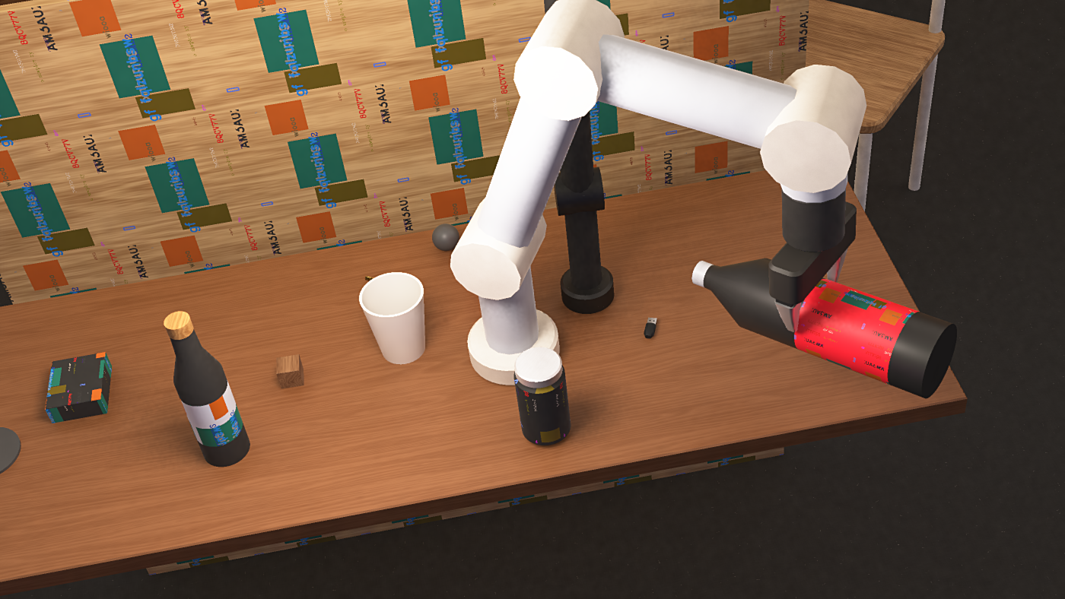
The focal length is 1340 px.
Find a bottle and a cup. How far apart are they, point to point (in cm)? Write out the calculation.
Bottle: pixel (840, 326), depth ≈ 148.6 cm
Cup: pixel (400, 328), depth ≈ 172.5 cm
Difference in the image plane ≈ 51.3 cm
Depth difference = 172.5 − 148.6 = 23.9 cm
Straight-line distance = √(difference in the image plane² + depth difference²) = √(51.3² + 23.9²) = 56.6 cm
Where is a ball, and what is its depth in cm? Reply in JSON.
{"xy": [445, 237], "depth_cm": 191.2}
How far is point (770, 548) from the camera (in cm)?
261.4
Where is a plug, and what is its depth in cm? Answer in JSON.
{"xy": [650, 328], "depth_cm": 177.4}
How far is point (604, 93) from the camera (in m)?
1.388
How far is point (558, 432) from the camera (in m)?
1.640
